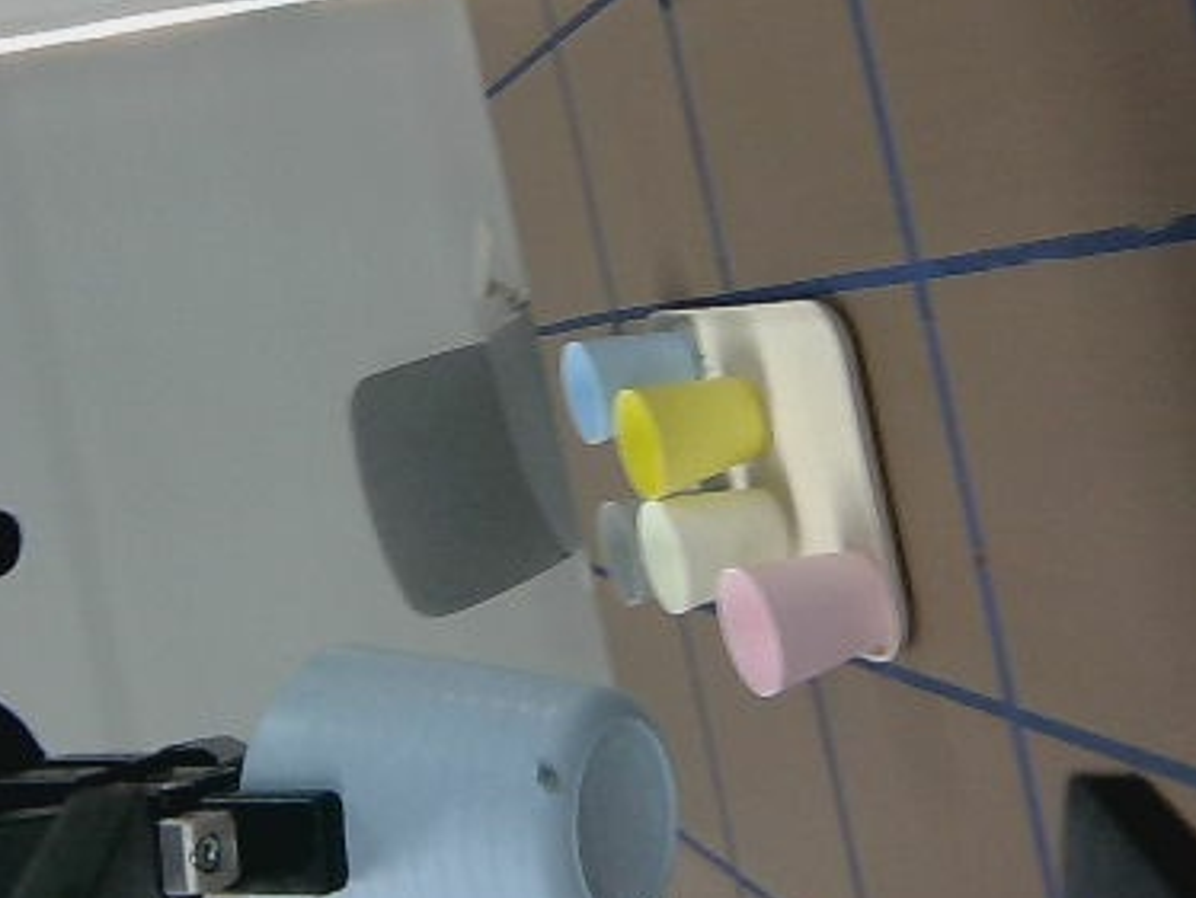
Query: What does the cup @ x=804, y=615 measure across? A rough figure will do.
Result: 6 centimeters
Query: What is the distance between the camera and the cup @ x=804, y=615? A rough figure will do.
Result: 85 centimeters
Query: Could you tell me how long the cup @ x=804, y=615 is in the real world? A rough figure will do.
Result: 10 centimeters
